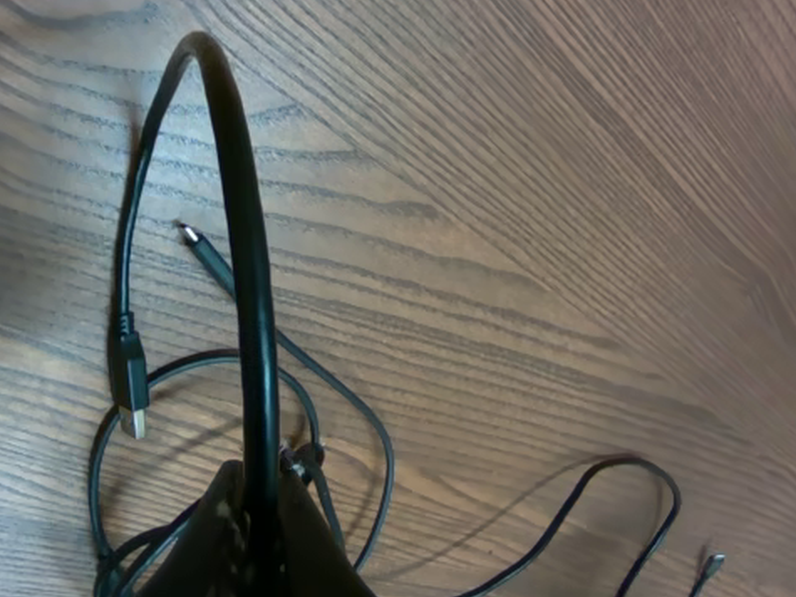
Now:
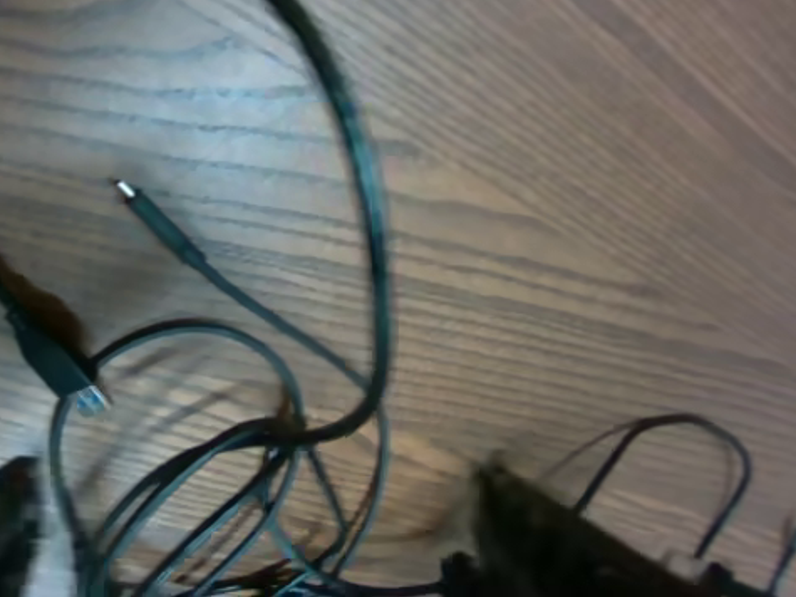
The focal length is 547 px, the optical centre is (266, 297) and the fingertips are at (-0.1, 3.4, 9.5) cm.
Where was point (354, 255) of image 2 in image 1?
[373, 301]
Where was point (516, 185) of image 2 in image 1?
[513, 247]
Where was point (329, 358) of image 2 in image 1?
[343, 391]
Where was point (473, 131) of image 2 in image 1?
[483, 198]
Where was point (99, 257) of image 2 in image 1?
[157, 292]
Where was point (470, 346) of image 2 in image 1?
[460, 385]
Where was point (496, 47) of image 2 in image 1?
[508, 129]
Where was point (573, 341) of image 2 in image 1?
[546, 384]
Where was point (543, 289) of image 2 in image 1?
[525, 338]
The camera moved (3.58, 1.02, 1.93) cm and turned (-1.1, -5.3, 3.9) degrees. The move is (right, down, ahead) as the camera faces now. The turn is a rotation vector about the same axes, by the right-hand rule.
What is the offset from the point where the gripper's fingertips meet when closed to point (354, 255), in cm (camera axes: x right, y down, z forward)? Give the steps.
Match in image 1: (373, 301)
Lens distortion: small
Corrected for the turn = (373, 301) rotated by (1.1, 5.3, -3.9) degrees = (426, 281)
Shift in x = 426 - 354 = 72 px
Pixels from centre = 426 - 266 = 160 px
Depth = (focal length * move right - pixels from centre * move ahead) / shift = (547 * 3.58 - 160 * 1.93) / 72 = (1958.26 - 308.8) / 72 = 1649.46 / 72 = 22.9 cm
Right of the camera = (x - centre x) * depth / focal length = (354 - 266) * 22.9 / 547 = 3.7 cm
Down from the camera = (y - centre y) * depth / focal length = (255 - 297) * 22.9 / 547 = -1.8 cm
Offset = (right, down, depth) - fingertips = (3.7, -1.8, 22.9) - (-0.1, 3.4, 9.5) = (3.8, -5.2, 13.4) cm
If I closed now, would that point be between the fingertips? no
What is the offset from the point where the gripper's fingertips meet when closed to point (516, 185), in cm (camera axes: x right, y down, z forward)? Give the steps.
Match in image 1: (513, 247)
Lens distortion: small
Corrected for the turn = (513, 247) rotated by (1.1, 5.3, -3.9) degrees = (573, 214)
Shift in x = 573 - 516 = 57 px
Pixels from centre = 573 - 266 = 307 px
Depth = (focal length * move right - pixels from centre * move ahead) / shift = (547 * 3.58 - 307 * 1.93) / 57 = (1958.26 - 592.51) / 57 = 1365.75 / 57 = 24.0 cm
Right of the camera ~ 11.1 cm
Down from the camera ~ -5.0 cm
Offset = (right, down, depth) - fingertips = (11.1, -5.0, 24.0) - (-0.1, 3.4, 9.5) = (11.2, -8.4, 14.5) cm
If I closed now, would that point be between the fingertips? no
